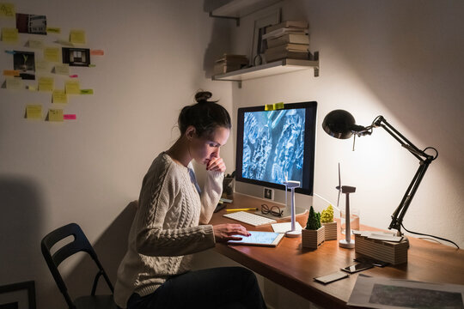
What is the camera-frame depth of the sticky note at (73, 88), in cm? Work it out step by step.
Edges: (64, 86), (80, 86)
True size across the view ~ 8.8 cm
Size in the image = 80 - 64 = 16 px
Focal length ~ 430 px
Depth = focal length * true size / size in the image = 430 * 8.8 / 16 = 236.5 cm
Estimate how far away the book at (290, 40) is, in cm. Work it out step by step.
Edges: (266, 42), (309, 38)
True size across the view ~ 21.3 cm
Size in the image = sqrt((309 - 266)**2 + (42 - 38)**2) = 43 px
Depth = focal length * true size / size in the image = 430 * 21.3 / 43 = 213.0 cm
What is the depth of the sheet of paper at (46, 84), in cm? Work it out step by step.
Edges: (37, 84), (53, 84)
True size across the view ~ 9.0 cm
Size in the image = 53 - 37 = 16 px
Depth = focal length * true size / size in the image = 430 * 9.0 / 16 = 241.9 cm
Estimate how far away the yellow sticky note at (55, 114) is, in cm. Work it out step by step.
Edges: (47, 115), (63, 115)
True size across the view ~ 9.0 cm
Size in the image = 63 - 47 = 16 px
Depth = focal length * true size / size in the image = 430 * 9.0 / 16 = 241.9 cm
